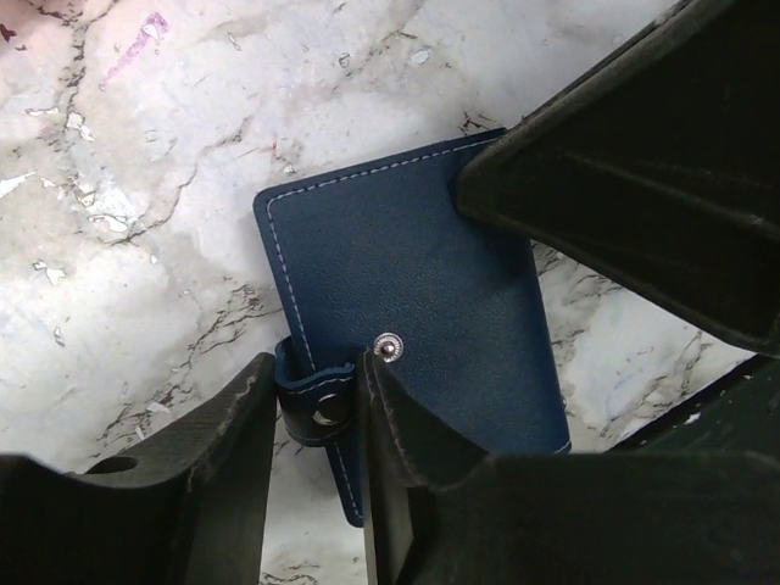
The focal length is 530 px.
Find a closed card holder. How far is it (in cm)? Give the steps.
Location: (408, 293)
Edge pixels: (297, 348), (539, 287)
Size in the image = sqrt((539 - 297)**2 + (348 - 287)**2) = 250 px
True size ~ 7.6 cm
Depth = focal length * true size / size in the image = 530 * 7.6 / 250 = 16.1 cm
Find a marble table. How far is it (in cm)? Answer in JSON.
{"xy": [68, 183], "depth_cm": 14.9}
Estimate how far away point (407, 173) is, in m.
0.147
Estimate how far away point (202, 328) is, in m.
0.161
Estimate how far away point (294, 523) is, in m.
0.175
